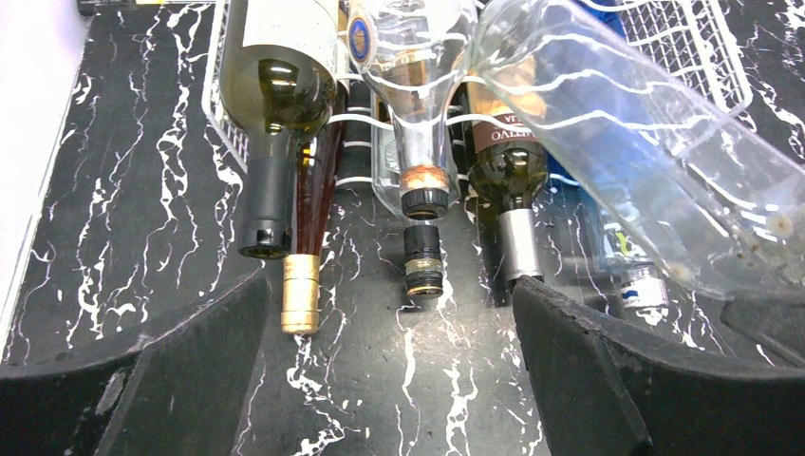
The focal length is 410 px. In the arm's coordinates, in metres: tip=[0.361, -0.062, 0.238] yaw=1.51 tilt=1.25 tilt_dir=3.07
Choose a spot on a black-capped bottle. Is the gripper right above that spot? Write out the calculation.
Black-capped bottle: pixel (424, 261)
Where the gripper would land: (381, 344)
Error right in the picture ≈ 0.032 m
Error up in the picture ≈ 0.056 m
Picture right, in the arm's axes = (cos(yaw), sin(yaw)) = (cos(1.51), sin(1.51)) = (0.061, 0.998)
Picture up, in the arm's axes = (-sin(yaw), cos(yaw)) = (-0.998, 0.061)
Move = error right * picture right + error up * picture up = 0.032 * (0.061, 0.998) + 0.056 * (-0.998, 0.061) = (-0.054, 0.035) m
Goal = tip + move = (0.361, -0.062) + (-0.054, 0.035) = (0.307, -0.027) m
Length of the move = sqrt((-0.054)^2 + 0.035^2) = 0.064 m
Lined up (within 0.02 m)? 0.064 >= 0.02, so no
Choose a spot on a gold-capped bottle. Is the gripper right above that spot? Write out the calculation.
Gold-capped bottle: pixel (302, 285)
Where the gripper would land: (381, 344)
Error right in the picture ≈ -0.065 m
Error up in the picture ≈ 0.040 m
Picture right, in the arm's axes = (cos(yaw), sin(yaw)) = (cos(1.51), sin(1.51)) = (0.061, 0.998)
Picture up, in the arm's axes = (-sin(yaw), cos(yaw)) = (-0.998, 0.061)
Move = error right * picture right + error up * picture up = -0.065 * (0.061, 0.998) + 0.040 * (-0.998, 0.061) = (-0.044, -0.062) m
Goal = tip + move = (0.361, -0.062) + (-0.044, -0.062) = (0.317, -0.124) m
Length of the move = sqrt((-0.044)^2 + (-0.062)^2) = 0.076 m
Lined up (within 0.02 m)? 0.076 >= 0.02, so no
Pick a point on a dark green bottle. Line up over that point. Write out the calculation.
Dark green bottle: pixel (275, 104)
Where the gripper would land: (381, 344)
Error right in the picture ≈ -0.069 m
Error up in the picture ≈ 0.125 m
Picture right, in the arm's axes = (cos(yaw), sin(yaw)) = (cos(1.51), sin(1.51)) = (0.061, 0.998)
Picture up, in the arm's axes = (-sin(yaw), cos(yaw)) = (-0.998, 0.061)
Move = error right * picture right + error up * picture up = -0.069 * (0.061, 0.998) + 0.125 * (-0.998, 0.061) = (-0.129, -0.061) m
Goal = tip + move = (0.361, -0.062) + (-0.129, -0.061) = (0.232, -0.123) m
Length of the move = sqrt((-0.129)^2 + (-0.061)^2) = 0.143 m
Lined up before moving (within 0.02 m)? 0.143 >= 0.02, so no
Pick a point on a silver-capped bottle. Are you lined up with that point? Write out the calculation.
Silver-capped bottle: pixel (517, 237)
Where the gripper would land: (381, 344)
Error right in the picture ≈ 0.110 m
Error up in the picture ≈ 0.080 m
Picture right, in the arm's axes = (cos(yaw), sin(yaw)) = (cos(1.51), sin(1.51)) = (0.061, 0.998)
Picture up, in the arm's axes = (-sin(yaw), cos(yaw)) = (-0.998, 0.061)
Move = error right * picture right + error up * picture up = 0.110 * (0.061, 0.998) + 0.080 * (-0.998, 0.061) = (-0.073, 0.115) m
Goal = tip + move = (0.361, -0.062) + (-0.073, 0.115) = (0.288, 0.053) m
Length of the move = sqrt((-0.073)^2 + 0.115^2) = 0.136 m
Lined up (within 0.02 m)? 0.136 >= 0.02, so no
